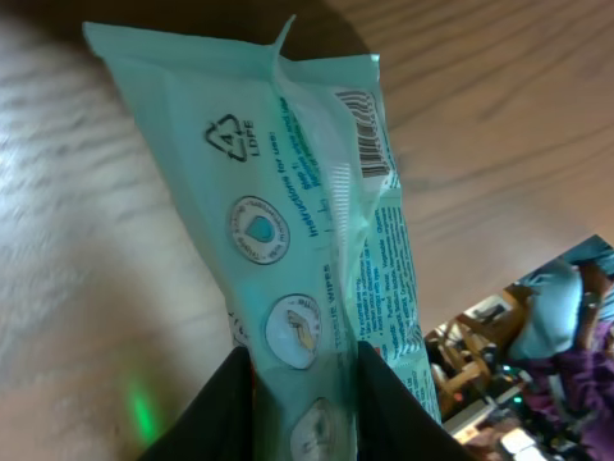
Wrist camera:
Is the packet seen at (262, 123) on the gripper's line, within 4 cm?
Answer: No
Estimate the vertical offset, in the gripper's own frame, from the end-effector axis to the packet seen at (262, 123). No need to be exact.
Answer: The gripper should go 0.06 m up.
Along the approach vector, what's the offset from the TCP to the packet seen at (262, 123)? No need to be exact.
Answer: Looks like 0.01 m.
